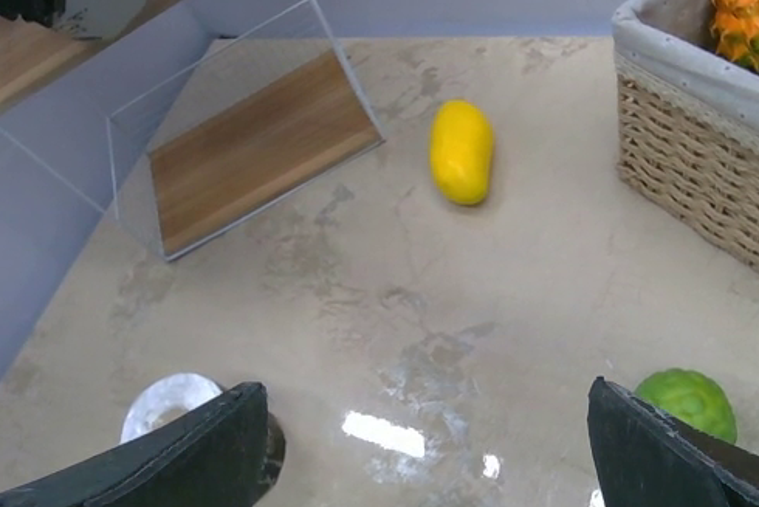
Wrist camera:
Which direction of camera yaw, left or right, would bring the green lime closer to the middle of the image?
right

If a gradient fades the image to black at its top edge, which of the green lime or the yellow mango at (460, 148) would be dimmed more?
the yellow mango

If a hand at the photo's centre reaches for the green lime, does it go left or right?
right

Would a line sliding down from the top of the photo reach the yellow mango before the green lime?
yes

